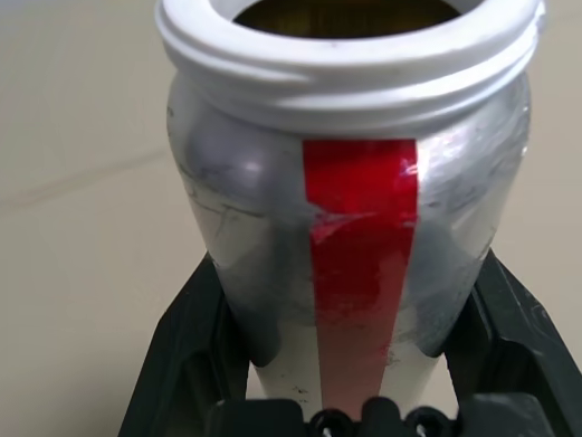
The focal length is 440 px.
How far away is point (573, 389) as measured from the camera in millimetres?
63

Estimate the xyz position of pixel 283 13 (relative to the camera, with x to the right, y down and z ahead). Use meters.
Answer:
(-0.001, -0.033, 0.072)

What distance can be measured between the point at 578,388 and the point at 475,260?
2.4 centimetres

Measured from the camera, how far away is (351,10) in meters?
0.073

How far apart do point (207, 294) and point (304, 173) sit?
0.047 meters

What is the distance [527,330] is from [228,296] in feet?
0.174

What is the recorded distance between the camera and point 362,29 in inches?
2.93

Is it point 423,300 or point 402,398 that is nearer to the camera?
point 423,300

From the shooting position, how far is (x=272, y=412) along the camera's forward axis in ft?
0.204

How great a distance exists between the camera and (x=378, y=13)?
0.072 metres

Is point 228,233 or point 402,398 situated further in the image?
point 402,398

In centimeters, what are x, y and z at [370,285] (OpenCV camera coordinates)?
(1.1, 0.9, 6.1)

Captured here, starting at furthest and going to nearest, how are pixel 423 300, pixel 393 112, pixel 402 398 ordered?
pixel 402 398 → pixel 423 300 → pixel 393 112

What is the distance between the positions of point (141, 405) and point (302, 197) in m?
0.044

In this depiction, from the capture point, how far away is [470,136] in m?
0.052

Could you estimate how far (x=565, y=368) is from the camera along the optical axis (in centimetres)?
6.6

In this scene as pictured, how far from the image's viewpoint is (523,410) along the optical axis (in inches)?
2.32

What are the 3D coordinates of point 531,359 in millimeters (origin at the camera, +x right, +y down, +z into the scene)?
(39, 23, 69)

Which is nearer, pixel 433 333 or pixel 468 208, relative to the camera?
pixel 468 208

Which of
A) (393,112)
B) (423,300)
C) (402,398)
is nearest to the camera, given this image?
(393,112)

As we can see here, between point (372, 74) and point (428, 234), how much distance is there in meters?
0.022

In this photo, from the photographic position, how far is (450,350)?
0.092m

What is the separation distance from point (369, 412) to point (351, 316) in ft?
0.045
